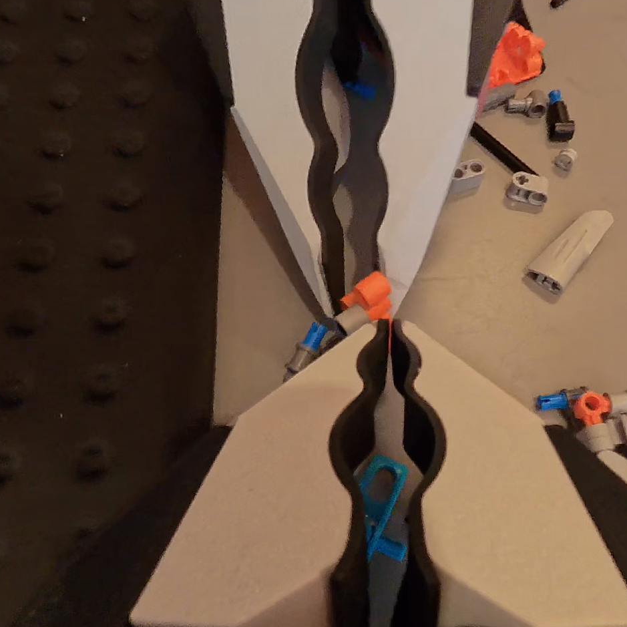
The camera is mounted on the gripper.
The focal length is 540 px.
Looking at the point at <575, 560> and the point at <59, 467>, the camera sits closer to the point at <575, 560>.
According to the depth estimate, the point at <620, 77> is 23cm from the camera.
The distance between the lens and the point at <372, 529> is 15cm.
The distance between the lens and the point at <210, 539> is 7cm.
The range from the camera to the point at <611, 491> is 7cm.
